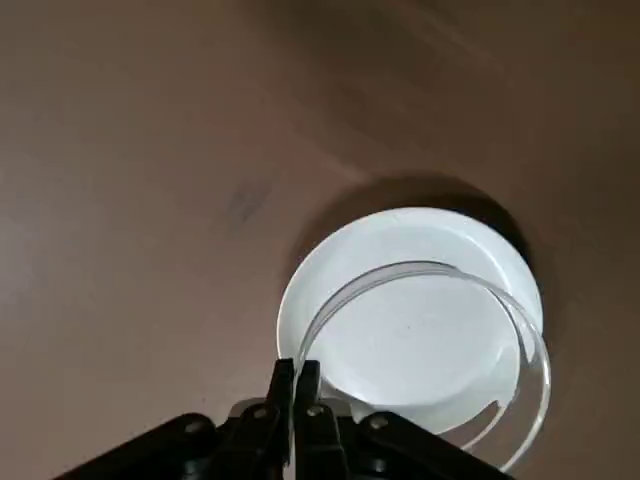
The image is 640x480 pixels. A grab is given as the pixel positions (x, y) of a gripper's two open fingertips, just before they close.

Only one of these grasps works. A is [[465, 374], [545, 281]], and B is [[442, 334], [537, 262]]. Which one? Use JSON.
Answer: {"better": "B", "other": "slips"}

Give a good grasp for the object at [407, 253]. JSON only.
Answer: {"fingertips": [[444, 344], [530, 251]]}

